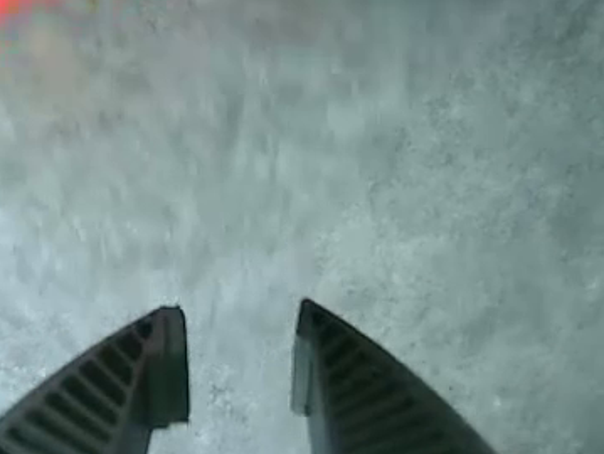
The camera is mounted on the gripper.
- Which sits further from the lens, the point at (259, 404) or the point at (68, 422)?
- The point at (259, 404)
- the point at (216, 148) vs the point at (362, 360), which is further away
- The point at (216, 148)
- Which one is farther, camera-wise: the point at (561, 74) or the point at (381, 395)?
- The point at (561, 74)
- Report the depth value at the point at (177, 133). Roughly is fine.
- ~20 cm
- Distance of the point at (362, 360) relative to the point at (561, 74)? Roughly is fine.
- ~12 cm
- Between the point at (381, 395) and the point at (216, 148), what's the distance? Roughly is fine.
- ~11 cm
